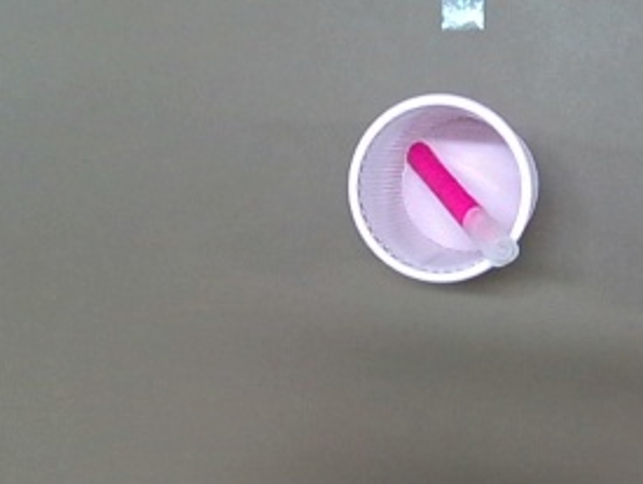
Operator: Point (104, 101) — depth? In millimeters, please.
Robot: That's 598mm.
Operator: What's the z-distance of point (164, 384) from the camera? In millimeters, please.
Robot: Approximately 606mm.
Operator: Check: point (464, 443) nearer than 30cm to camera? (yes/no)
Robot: no
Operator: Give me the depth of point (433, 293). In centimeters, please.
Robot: Estimated at 55cm.
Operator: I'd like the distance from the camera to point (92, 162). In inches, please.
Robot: Roughly 24in from the viewpoint.
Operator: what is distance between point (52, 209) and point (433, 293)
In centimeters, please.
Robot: It comes to 25cm.
